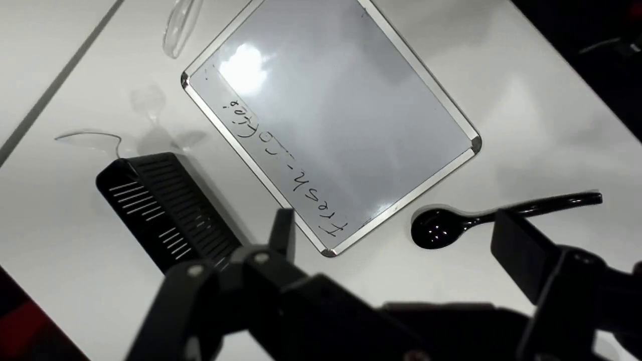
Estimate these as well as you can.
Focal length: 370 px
<question>How far into the scene is the box at (170, 210), counting from the camera?</question>
<answer>48.6 cm.</answer>
<question>How far into the scene is pixel (143, 214), counting from the camera?</question>
<answer>52.6 cm.</answer>
<question>How far into the scene is pixel (77, 53), counting from the camera?</question>
<answer>57.7 cm.</answer>
<question>How far into the scene is pixel (467, 250), counting from the camera?</question>
<answer>53.1 cm.</answer>
<question>How far into the scene is pixel (195, 44), counting from the camera?</question>
<answer>54.0 cm.</answer>
<question>How far into the scene is pixel (236, 75), counting from the camera?</question>
<answer>53.5 cm.</answer>
<question>How far does pixel (415, 69) lie from the point of view of this shot?</question>
<answer>49.1 cm.</answer>
<question>Is pixel (261, 78) out past 40 cm from the camera?</question>
<answer>Yep.</answer>
